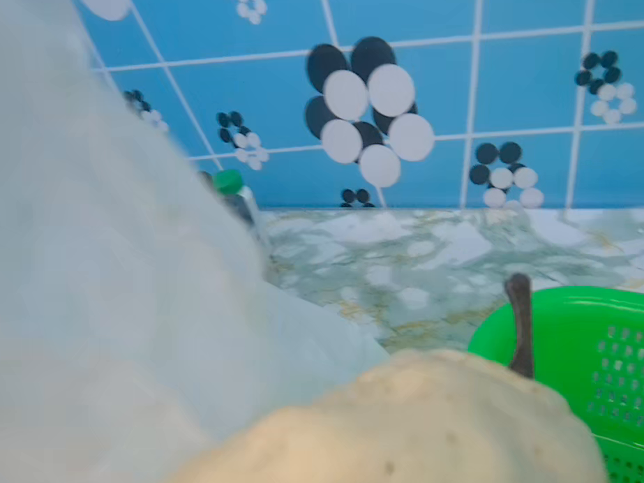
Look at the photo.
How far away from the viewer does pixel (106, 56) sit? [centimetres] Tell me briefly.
69.0 centimetres.
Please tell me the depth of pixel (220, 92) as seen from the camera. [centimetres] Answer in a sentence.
It's roughly 64.8 centimetres from the lens.
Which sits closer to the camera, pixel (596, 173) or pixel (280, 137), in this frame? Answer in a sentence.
Pixel (596, 173) is closer.
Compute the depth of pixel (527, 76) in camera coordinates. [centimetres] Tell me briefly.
Roughly 48.8 centimetres from the viewpoint.
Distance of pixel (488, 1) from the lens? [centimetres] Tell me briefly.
46.9 centimetres or so.
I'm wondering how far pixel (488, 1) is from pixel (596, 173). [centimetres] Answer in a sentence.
That's roughly 20.3 centimetres.
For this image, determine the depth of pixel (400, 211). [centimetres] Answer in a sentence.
I'd estimate 58.4 centimetres.
